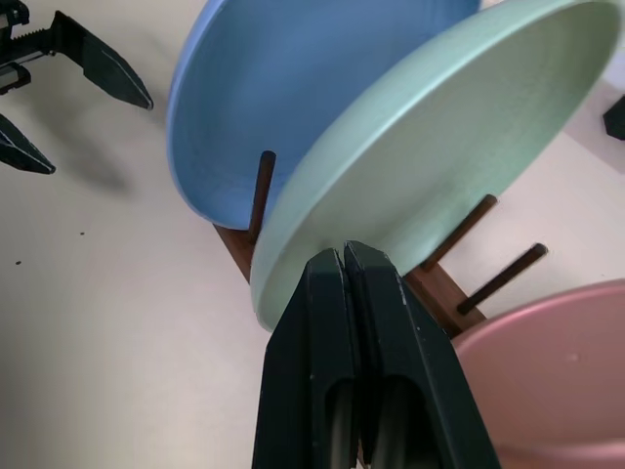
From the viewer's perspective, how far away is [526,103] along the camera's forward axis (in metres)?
0.175

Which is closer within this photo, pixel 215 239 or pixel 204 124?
pixel 204 124

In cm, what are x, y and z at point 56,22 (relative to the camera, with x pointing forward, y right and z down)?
(24.9, -16.4, -13.9)

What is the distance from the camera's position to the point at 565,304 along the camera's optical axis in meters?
0.174

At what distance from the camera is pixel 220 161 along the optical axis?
213mm

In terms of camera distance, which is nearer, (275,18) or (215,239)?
(275,18)

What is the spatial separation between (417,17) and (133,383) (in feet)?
0.851

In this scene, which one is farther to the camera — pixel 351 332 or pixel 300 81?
pixel 300 81

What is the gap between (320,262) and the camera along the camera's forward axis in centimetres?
8.0

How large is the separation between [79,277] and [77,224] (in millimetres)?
41

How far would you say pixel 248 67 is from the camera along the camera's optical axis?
19.0 cm

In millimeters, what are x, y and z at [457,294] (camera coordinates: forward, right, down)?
(260, 101, 40)

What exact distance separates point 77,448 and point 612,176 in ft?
1.702

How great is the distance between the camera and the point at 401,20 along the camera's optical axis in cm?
21.2

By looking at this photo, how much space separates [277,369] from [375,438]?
2.0 centimetres

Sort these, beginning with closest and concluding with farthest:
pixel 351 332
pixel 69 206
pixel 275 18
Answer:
pixel 351 332, pixel 275 18, pixel 69 206

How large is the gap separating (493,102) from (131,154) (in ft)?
0.836

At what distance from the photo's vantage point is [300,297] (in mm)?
73

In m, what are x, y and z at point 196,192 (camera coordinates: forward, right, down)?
(0.204, -0.059, -0.023)

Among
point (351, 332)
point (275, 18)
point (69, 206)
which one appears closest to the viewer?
point (351, 332)

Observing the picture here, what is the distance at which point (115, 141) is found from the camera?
0.988 feet

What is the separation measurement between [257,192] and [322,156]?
0.365ft

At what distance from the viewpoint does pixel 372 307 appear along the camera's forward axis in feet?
0.219
